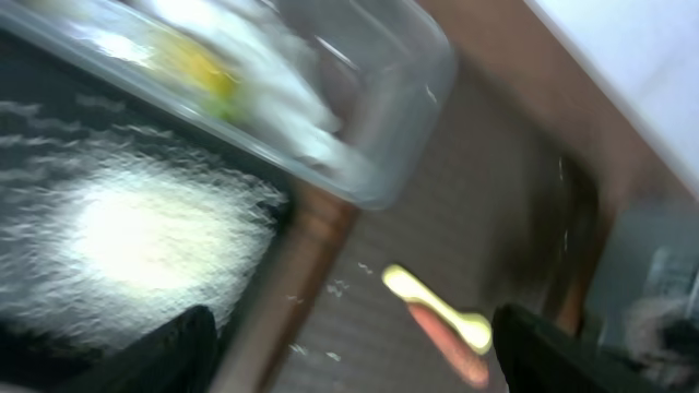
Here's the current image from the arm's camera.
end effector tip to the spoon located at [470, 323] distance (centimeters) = 31
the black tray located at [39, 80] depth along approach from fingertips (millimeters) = 159
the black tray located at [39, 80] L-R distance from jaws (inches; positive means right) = -8
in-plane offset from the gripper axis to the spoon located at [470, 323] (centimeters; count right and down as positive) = [12, 21]
